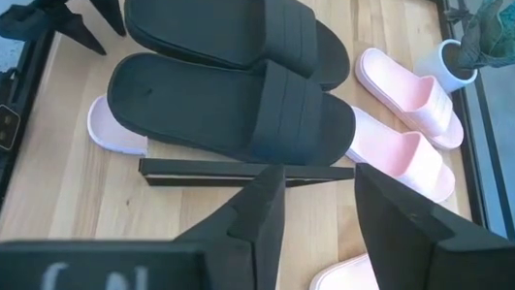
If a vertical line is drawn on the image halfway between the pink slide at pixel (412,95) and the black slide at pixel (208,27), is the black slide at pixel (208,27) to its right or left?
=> Left.
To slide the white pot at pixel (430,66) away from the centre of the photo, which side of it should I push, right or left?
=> Left.
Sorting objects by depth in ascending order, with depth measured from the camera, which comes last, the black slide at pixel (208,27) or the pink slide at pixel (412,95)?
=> The pink slide.
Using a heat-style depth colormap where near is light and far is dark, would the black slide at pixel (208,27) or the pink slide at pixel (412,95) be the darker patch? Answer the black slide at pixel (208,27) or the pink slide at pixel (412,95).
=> The pink slide.
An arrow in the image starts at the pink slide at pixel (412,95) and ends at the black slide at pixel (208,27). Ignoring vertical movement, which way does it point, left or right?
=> Left.
